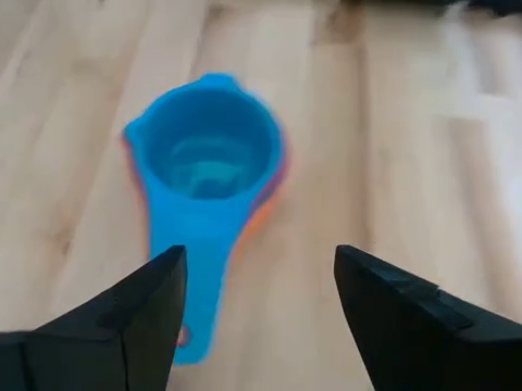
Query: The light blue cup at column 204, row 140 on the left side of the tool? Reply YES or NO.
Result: YES
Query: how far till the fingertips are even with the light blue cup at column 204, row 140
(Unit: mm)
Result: 111 mm
